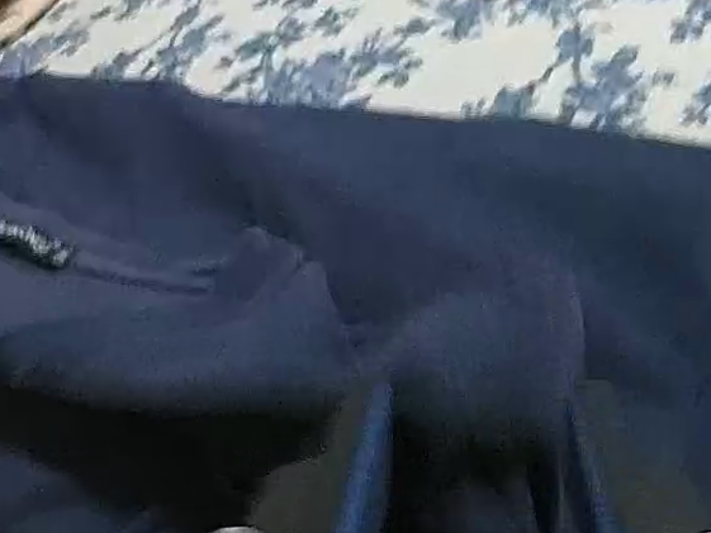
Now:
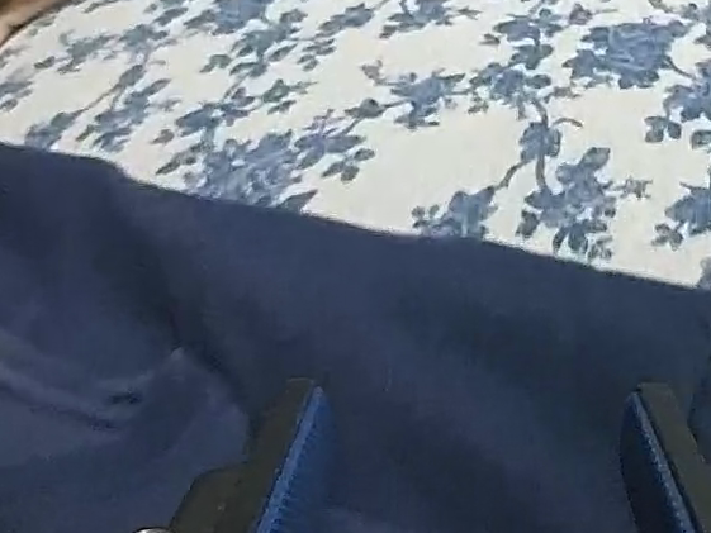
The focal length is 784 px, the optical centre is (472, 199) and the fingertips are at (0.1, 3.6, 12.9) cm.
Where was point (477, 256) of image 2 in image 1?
[526, 133]
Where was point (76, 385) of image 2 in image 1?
[158, 264]
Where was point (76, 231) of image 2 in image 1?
[148, 141]
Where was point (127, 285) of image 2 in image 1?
[200, 180]
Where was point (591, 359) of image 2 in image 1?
[633, 209]
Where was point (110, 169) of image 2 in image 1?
[178, 86]
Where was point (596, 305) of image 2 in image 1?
[635, 167]
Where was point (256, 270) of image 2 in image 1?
[324, 157]
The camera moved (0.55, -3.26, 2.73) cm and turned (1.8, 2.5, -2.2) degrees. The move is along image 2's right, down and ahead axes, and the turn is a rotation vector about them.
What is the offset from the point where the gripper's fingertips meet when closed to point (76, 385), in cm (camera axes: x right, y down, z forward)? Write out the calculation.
In image 1: (158, 264)
Lens distortion: too large to triangulate
Estimated depth ≈ 23.0 cm
Right of the camera ≈ -13.1 cm
Down from the camera ≈ 6.2 cm
Offset = (right, down, depth) - fingertips = (-13.1, 6.2, 23.0) - (0.1, 3.6, 12.9) = (-13.2, 2.6, 10.1) cm
Would closing now pinch that exact spot? no
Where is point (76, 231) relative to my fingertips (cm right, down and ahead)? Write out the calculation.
In image 1: (148, 141)
Lens distortion: too large to triangulate
Estimated depth ≈ 27.2 cm
Right of the camera ≈ -15.1 cm
Down from the camera ≈ 1.2 cm
Offset = (right, down, depth) - fingertips = (-15.1, 1.2, 27.2) - (0.1, 3.6, 12.9) = (-15.2, -2.4, 14.3) cm
Would closing now pinch that exact spot? no
